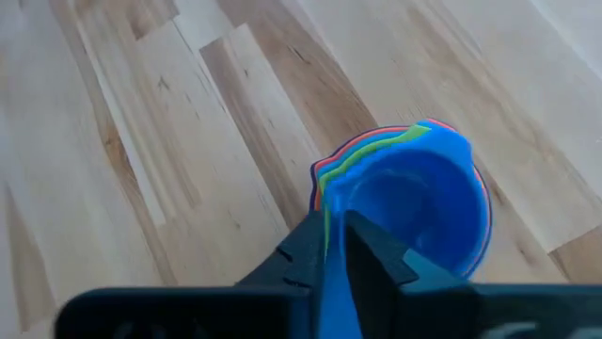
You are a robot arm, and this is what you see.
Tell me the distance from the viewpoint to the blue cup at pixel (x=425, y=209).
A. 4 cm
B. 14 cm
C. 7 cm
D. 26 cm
B
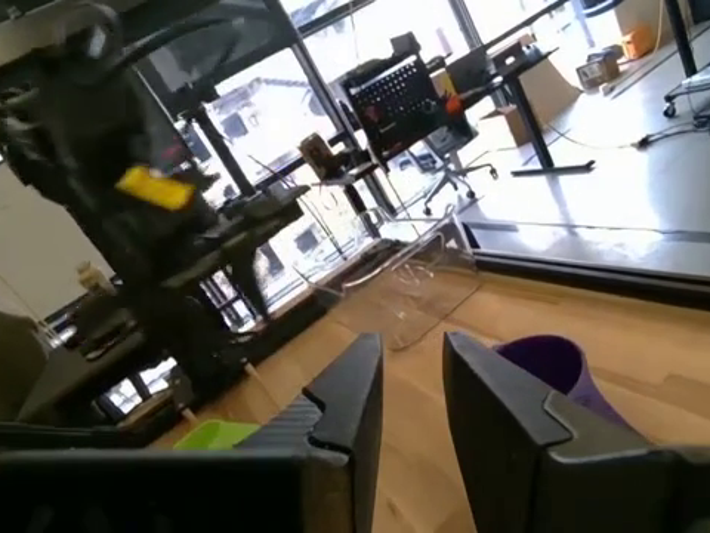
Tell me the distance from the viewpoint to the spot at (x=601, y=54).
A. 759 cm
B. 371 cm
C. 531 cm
B
